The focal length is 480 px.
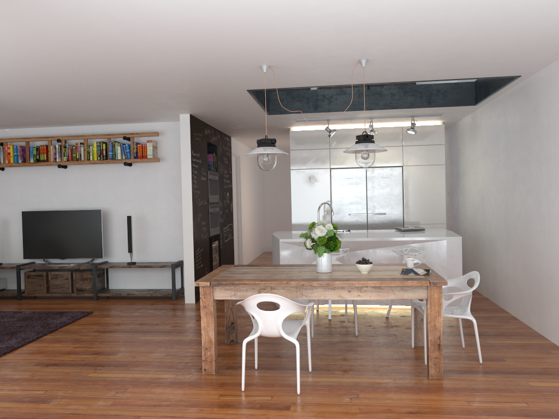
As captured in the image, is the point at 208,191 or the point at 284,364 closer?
the point at 284,364

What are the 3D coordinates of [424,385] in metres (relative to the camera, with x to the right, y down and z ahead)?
(1.04, 1.26, 3.46)

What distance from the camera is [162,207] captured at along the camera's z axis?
7.01 meters

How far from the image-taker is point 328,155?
7.67 m

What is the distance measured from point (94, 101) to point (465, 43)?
3.93m

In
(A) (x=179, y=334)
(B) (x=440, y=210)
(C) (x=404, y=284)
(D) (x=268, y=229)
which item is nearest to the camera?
(C) (x=404, y=284)

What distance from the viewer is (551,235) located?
4371 millimetres

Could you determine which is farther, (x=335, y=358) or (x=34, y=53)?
(x=335, y=358)

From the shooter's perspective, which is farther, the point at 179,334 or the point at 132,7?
the point at 179,334

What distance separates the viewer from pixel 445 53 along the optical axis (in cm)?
392

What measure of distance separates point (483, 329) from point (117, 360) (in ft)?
11.6

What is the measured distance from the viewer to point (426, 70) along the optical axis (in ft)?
14.5

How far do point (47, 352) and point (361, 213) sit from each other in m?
4.85

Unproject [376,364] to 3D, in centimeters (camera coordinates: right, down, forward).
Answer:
(79, 126, 392)

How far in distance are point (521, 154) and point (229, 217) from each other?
4.93 metres

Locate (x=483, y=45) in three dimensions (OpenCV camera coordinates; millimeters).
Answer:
(1564, -1263, 3714)

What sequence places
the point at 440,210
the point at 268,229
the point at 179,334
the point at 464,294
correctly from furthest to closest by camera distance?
the point at 268,229, the point at 440,210, the point at 179,334, the point at 464,294

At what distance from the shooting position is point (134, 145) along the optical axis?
6864mm

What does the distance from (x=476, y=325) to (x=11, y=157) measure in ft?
21.6

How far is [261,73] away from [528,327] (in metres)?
3.65

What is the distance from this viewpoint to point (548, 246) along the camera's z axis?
443cm

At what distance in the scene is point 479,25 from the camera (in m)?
3.28

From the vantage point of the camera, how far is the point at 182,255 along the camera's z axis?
6.99 meters
